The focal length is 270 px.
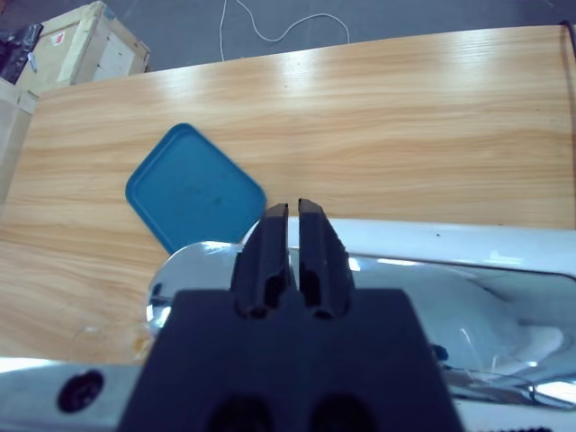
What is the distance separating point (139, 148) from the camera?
443 mm

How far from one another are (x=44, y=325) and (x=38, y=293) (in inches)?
2.26

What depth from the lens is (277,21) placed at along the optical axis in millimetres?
1340

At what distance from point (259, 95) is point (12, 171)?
592mm

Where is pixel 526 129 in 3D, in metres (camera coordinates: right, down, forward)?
(0.256, -0.110, 0.291)

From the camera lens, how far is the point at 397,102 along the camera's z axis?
337mm

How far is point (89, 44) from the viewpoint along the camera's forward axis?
875 mm

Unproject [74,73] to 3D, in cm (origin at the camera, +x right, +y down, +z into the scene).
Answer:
(-71.1, -50.0, 83.9)

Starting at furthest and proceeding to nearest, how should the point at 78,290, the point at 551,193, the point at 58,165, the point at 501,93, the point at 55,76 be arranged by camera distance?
the point at 55,76 → the point at 58,165 → the point at 78,290 → the point at 501,93 → the point at 551,193

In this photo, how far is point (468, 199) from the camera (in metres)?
0.296

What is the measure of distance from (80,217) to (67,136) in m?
0.176

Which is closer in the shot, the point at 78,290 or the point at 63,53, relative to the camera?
the point at 78,290

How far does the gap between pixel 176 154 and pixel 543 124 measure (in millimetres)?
477

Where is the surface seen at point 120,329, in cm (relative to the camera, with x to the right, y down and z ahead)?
(-25.8, 15.0, 39.2)

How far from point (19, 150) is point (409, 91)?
0.799 metres

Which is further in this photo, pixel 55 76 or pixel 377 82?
pixel 55 76

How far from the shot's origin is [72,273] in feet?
1.436

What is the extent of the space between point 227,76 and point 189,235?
0.839ft

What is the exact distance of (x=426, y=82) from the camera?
0.331 m

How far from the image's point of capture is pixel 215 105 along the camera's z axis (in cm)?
41.5

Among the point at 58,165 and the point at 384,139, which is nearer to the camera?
the point at 384,139

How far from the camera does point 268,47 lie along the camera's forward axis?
1324 mm

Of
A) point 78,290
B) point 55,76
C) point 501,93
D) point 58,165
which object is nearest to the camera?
point 501,93
